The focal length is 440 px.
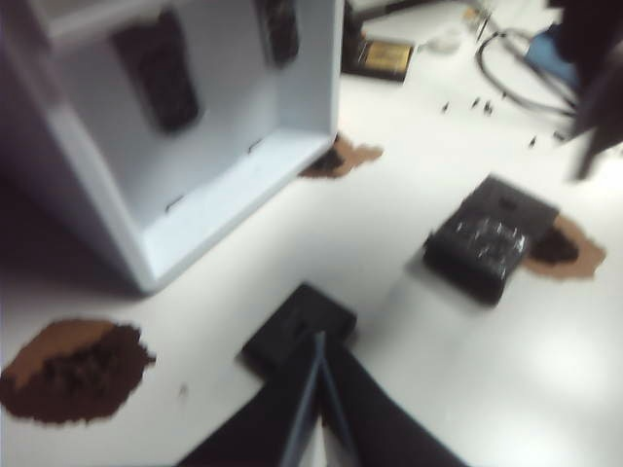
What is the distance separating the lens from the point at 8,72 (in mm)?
202

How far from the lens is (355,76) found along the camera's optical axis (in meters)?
0.552

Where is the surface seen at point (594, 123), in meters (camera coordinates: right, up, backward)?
(0.081, 0.033, -0.132)

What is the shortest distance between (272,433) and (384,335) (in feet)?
0.935

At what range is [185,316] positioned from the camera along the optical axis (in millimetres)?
349

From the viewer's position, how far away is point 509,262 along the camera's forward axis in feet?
1.124

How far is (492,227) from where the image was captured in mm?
362

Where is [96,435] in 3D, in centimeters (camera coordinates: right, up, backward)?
(-14.9, -13.4, -29.6)

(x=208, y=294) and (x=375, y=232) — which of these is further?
(x=375, y=232)

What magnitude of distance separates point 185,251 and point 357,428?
32.5cm

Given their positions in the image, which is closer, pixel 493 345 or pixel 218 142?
pixel 493 345

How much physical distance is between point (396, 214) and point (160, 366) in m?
0.237

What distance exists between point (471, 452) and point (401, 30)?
545mm

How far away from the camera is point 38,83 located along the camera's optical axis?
0.675ft

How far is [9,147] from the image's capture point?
0.314m

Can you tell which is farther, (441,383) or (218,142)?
(218,142)

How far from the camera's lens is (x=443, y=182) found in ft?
1.430

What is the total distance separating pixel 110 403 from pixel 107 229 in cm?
12.4

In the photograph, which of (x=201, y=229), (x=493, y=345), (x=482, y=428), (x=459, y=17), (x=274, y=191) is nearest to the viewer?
(x=482, y=428)

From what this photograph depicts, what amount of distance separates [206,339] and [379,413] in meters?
0.290

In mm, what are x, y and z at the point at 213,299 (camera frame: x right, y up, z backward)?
(-86, -52, -358)

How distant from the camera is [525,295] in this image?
14.21 inches

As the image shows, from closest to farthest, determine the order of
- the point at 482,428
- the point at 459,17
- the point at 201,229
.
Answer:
1. the point at 482,428
2. the point at 201,229
3. the point at 459,17
